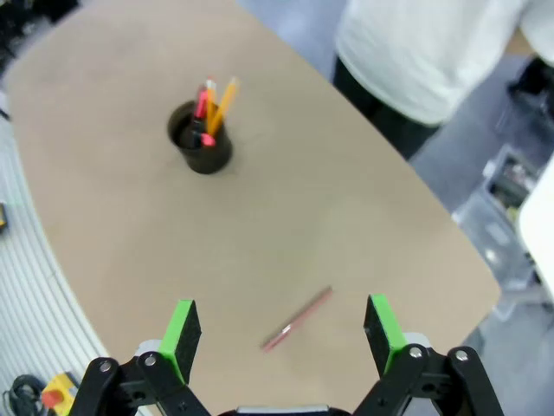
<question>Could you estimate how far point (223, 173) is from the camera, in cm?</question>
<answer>50.6 cm from the camera.</answer>
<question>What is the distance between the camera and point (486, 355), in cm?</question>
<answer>I'd say 124.8 cm.</answer>
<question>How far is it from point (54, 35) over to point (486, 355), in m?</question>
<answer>Approximately 2.189 m.</answer>
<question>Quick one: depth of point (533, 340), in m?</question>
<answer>Its depth is about 1.242 m.</answer>
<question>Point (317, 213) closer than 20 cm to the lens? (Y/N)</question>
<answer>N</answer>
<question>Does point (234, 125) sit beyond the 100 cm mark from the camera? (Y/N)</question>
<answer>N</answer>
